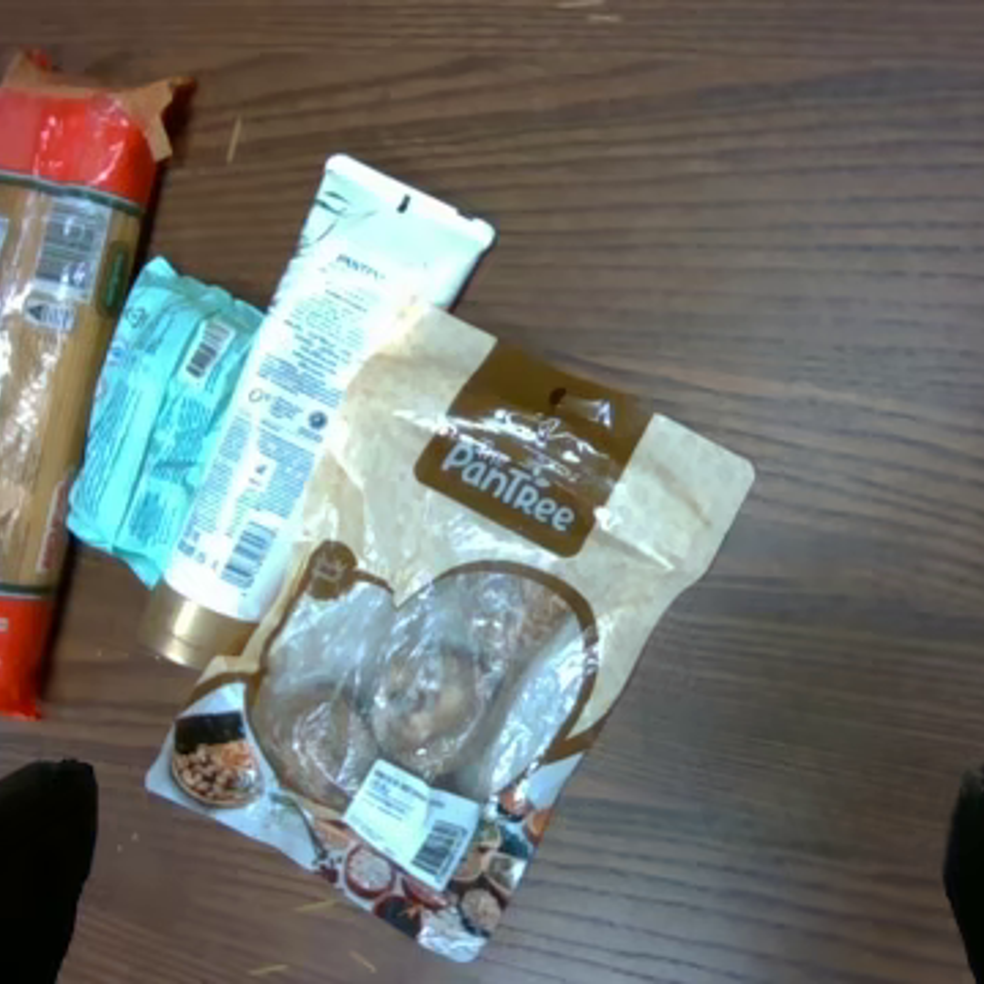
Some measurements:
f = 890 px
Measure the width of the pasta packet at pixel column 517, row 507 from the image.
13.9 cm
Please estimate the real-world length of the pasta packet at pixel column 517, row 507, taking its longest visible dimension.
22.0 cm
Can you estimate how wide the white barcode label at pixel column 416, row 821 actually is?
4.6 cm
